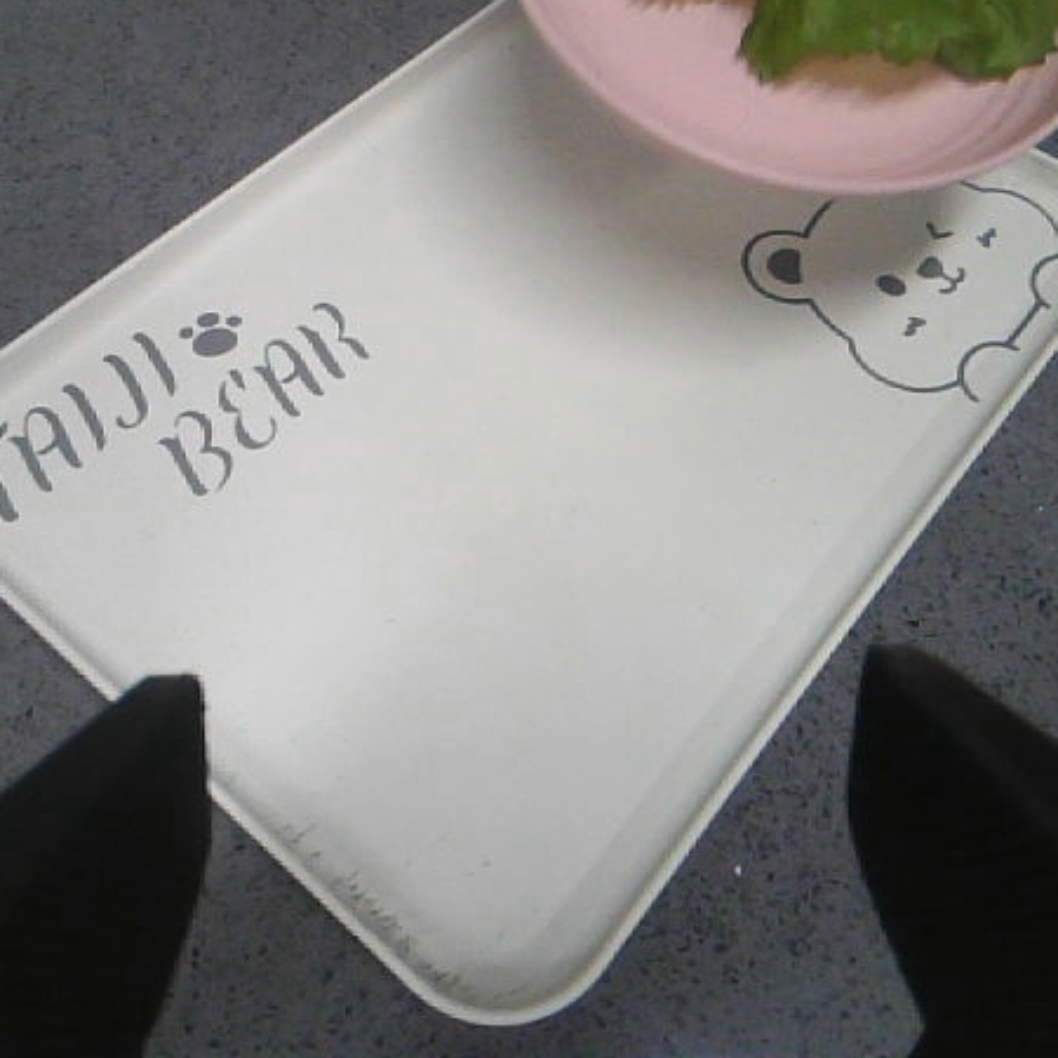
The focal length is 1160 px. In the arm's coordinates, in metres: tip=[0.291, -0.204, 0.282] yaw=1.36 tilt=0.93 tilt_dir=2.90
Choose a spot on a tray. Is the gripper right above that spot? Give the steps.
Tray: at (506, 440)
Going straight down, the gripper lands at: (468, 991)
Offset right in the image ≈ 0.009 m
Offset up in the image ≈ 0.168 m
Image right, in the arm's axes = (cos(yaw), sin(yaw)) = (cos(1.36), sin(1.36)) = (0.209, 0.978)
Image up, in the arm's axes = (-sin(yaw), cos(yaw)) = (-0.978, 0.209)
Move = offset right · image right + offset up · image up = 0.009 · (0.209, 0.978) + 0.168 · (-0.978, 0.209) = (-0.162, 0.044) m
New position = tip + move = (0.291, -0.204) + (-0.162, 0.044) = (0.129, -0.160) m
Distance to move = √((-0.162)² + 0.044²) = 0.168 m
Lined up (within 0.02 m)? 0.168 ≥ 0.02, so no
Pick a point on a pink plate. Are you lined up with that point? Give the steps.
Pink plate: at (849, 123)
Going straight down, the gripper lands at: (468, 991)
Offset right in the image ≈ 0.113 m
Offset up in the image ≈ 0.243 m
Image right, in the arm's axes = (cos(yaw), sin(yaw)) = (cos(1.36), sin(1.36)) = (0.209, 0.978)
Image up, in the arm's axes = (-sin(yaw), cos(yaw)) = (-0.978, 0.209)
Move = offset right · image right + offset up · image up = 0.113 · (0.209, 0.978) + 0.243 · (-0.978, 0.209) = (-0.214, 0.161) m
New position = tip + move = (0.291, -0.204) + (-0.214, 0.161) = (0.077, -0.043) m
Distance to move = √((-0.214)² + 0.161²) = 0.268 m
Lined up (within 0.02 m)? 0.268 ≥ 0.02, so no
